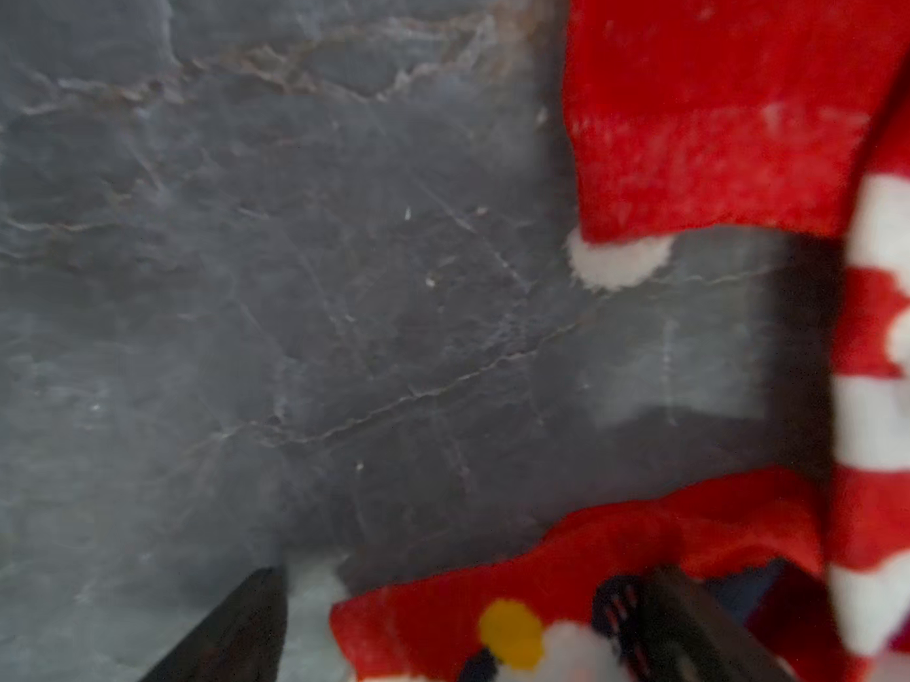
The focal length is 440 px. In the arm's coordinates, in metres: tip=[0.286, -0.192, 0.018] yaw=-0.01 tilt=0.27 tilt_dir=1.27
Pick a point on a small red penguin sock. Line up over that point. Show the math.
Small red penguin sock: pixel (507, 637)
Where the gripper would land: (455, 593)
Error right in the image ~ 0.009 m
Error up in the image ~ 0.001 m
Image right, in the arm's axes = (cos(yaw), sin(yaw)) = (cos(-0.01), sin(-0.01)) = (1.000, -0.010)
Image up, in the arm's axes = (-sin(yaw), cos(yaw)) = (0.010, 1.000)
Move = error right * image right + error up * image up = 0.009 * (1.000, -0.010) + 0.001 * (0.010, 1.000) = (0.009, 0.001) m
Goal = tip + move = (0.286, -0.192) + (0.009, 0.001) = (0.295, -0.191) m
Length of the move = sqrt(0.009**2 + 0.001**2) = 0.009 m
Lined up before the move (within 0.02 m)? 0.009 < 0.02, so yes
